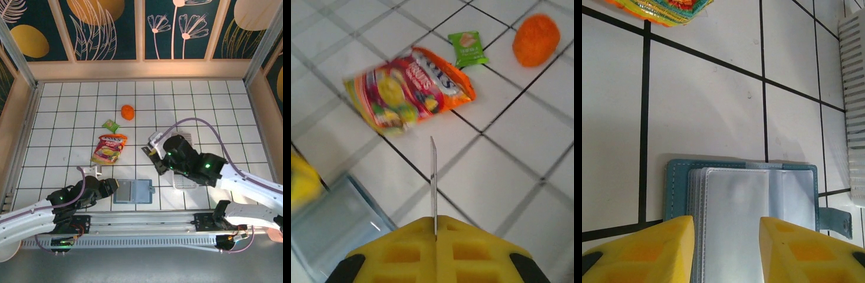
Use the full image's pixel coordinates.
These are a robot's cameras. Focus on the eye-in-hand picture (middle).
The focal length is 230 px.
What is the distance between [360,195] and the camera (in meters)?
0.29

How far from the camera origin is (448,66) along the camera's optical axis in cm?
33.5

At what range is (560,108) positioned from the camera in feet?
1.10

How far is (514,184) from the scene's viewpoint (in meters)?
0.29

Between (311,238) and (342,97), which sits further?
(342,97)

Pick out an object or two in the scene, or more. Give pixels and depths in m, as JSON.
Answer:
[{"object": "holder", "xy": [335, 227], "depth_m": 0.271}]

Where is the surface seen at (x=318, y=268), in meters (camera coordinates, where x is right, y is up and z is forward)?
(-0.125, -0.140, 0.252)

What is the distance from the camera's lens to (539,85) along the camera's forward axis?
35.5 cm

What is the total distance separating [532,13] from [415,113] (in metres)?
0.31

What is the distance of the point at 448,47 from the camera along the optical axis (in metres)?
0.40

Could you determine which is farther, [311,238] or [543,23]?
[543,23]

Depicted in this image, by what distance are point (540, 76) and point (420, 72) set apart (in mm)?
189

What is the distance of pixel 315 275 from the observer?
250 mm

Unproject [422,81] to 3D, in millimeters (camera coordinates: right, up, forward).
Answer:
(-13, 81, 315)

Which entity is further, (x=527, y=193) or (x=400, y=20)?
(x=400, y=20)

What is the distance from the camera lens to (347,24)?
0.44m

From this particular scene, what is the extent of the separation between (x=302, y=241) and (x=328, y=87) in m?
0.23

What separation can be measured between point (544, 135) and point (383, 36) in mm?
319
